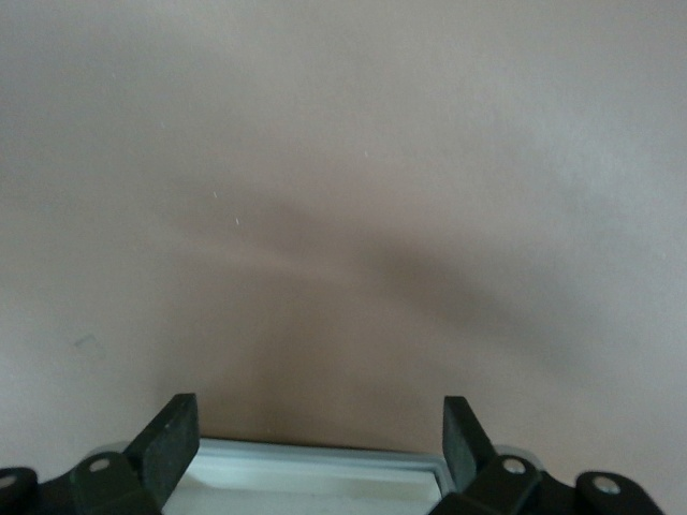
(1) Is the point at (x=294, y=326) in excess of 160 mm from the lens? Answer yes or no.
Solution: Yes.
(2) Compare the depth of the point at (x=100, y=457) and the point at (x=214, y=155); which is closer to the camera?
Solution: It's the point at (x=100, y=457).
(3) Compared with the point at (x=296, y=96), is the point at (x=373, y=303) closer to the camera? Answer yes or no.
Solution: No.
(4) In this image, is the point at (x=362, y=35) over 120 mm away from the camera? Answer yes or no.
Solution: Yes.
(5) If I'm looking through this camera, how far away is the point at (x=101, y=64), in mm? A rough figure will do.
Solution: I'd estimate 278 mm.
